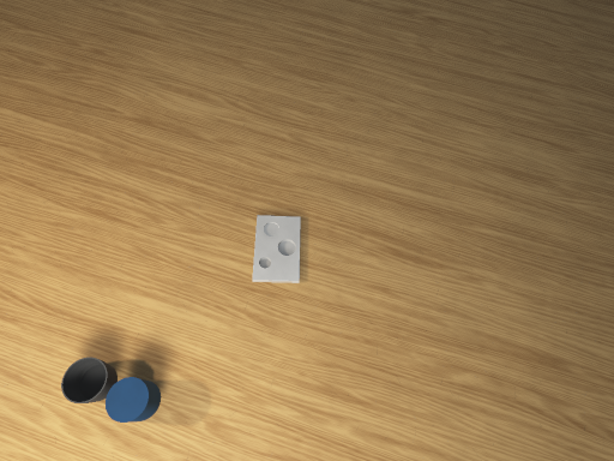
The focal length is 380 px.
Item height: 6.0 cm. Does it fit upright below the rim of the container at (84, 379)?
no
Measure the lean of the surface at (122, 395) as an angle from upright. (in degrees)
roughly 90°
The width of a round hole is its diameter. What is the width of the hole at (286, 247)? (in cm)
roughly 2.5 cm
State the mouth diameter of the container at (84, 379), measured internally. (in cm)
roughly 4.3 cm
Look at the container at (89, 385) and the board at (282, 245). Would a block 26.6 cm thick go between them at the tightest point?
no
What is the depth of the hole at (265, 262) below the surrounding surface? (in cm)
roughly 0.7 cm
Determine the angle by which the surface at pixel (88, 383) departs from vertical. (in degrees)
roughly 89°
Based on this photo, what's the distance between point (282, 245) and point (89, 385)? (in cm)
roughly 27.9 cm
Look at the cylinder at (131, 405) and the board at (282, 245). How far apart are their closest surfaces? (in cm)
roughly 16.3 cm
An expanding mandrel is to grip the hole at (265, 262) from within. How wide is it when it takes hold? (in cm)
roughly 1.6 cm
